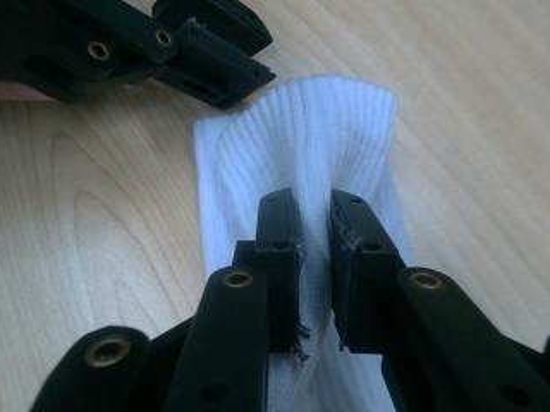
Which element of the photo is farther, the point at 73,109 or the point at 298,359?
the point at 73,109

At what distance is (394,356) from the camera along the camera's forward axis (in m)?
0.070

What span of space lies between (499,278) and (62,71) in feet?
0.497

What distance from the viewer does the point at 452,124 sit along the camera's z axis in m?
0.152

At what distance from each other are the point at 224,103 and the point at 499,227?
0.110m

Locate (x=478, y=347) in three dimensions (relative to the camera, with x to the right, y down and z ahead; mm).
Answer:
(28, 20, 52)

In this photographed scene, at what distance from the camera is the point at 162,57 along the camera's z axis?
10.7 centimetres

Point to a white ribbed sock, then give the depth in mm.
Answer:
(299, 136), 99 mm

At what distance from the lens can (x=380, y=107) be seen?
4.15 inches

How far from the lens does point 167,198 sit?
5.48 inches

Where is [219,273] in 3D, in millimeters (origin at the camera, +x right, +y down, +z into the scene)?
(-10, 13, 69)

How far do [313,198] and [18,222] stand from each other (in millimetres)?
112

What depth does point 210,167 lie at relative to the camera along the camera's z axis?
131 mm

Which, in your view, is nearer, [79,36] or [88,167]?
[79,36]

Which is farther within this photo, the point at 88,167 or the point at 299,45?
the point at 299,45

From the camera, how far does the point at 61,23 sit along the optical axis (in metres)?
0.086

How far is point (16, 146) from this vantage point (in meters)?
0.145
